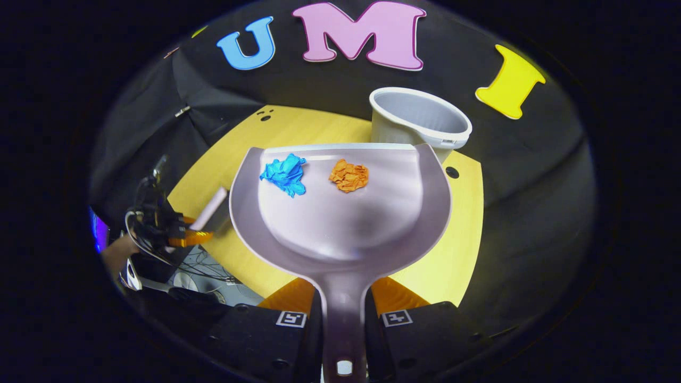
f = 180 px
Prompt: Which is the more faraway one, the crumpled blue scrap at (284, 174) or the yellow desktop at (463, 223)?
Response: yellow desktop

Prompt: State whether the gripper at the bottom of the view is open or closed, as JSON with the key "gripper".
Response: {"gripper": "closed"}

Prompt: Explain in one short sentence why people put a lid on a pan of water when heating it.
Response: A lid traps heat, so the water boils sooner.

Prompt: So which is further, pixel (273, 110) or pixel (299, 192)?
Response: pixel (273, 110)

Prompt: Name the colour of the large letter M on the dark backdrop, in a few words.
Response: Pink

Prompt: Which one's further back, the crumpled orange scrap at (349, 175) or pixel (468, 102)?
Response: pixel (468, 102)

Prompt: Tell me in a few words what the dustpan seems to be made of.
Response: Smooth plastic

